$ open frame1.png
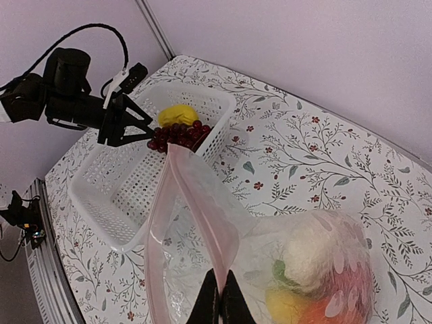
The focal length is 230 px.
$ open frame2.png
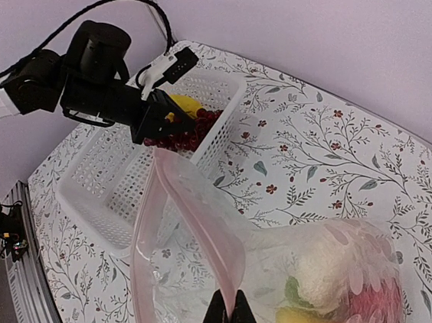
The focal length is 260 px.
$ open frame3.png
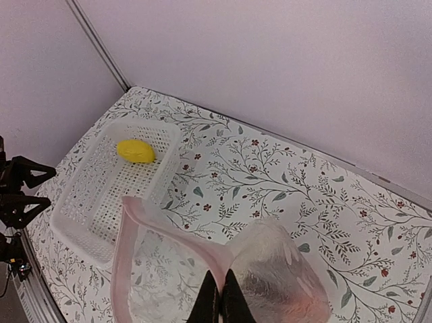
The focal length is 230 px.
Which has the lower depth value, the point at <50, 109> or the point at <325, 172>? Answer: point at <325, 172>
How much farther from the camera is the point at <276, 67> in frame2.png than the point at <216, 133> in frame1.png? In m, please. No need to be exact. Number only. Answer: 0.19
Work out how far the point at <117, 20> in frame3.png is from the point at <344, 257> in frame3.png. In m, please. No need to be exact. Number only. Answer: 0.84
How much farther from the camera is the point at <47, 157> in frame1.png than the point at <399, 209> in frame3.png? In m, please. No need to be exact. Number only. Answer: 0.36
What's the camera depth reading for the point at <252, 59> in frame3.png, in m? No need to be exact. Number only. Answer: 0.42
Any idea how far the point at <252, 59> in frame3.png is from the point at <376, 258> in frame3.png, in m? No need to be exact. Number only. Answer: 0.45
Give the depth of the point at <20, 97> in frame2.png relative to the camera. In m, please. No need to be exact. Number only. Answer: 0.26
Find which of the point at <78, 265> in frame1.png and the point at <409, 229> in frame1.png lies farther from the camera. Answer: point at <78, 265> in frame1.png
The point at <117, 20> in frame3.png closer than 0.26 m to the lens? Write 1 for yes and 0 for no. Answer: 0
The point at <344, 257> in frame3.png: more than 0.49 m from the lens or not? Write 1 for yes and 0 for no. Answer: 0
